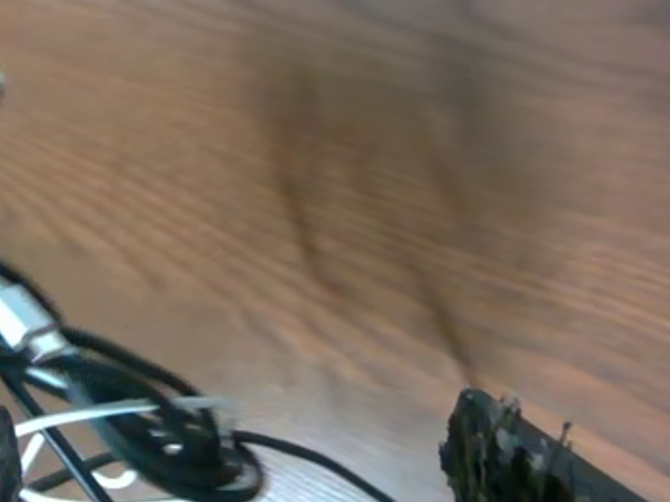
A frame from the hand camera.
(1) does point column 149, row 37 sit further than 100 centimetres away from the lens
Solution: No.
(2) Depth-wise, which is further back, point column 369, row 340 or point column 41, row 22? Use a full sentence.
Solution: Given point column 369, row 340 and point column 41, row 22, the farther one from the lens is point column 41, row 22.
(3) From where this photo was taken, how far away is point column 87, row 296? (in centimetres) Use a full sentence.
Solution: The camera sees point column 87, row 296 at a depth of 43.6 centimetres.
